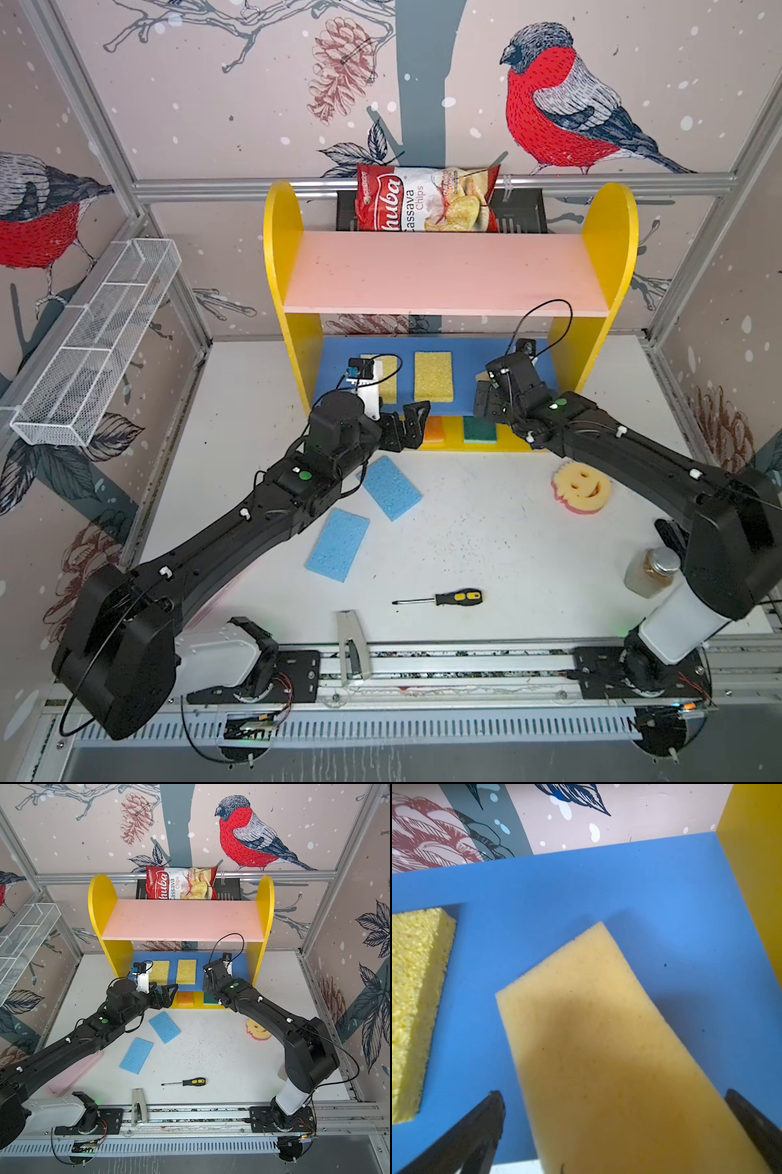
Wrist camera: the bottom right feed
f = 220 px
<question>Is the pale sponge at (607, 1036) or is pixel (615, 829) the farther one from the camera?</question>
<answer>Pixel (615, 829), I'd say.</answer>
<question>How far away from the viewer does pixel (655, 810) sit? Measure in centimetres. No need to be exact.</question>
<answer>Pixel (655, 810) sits about 35 centimetres away.</answer>
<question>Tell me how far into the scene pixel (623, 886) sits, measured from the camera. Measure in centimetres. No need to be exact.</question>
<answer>I'd estimate 16 centimetres.</answer>
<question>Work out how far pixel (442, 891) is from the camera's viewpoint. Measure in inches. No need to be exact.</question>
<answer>I'd say 7 inches.</answer>
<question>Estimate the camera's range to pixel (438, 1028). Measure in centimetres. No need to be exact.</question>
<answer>Around 15 centimetres.</answer>
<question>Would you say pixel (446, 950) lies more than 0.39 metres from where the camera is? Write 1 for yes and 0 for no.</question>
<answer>0</answer>
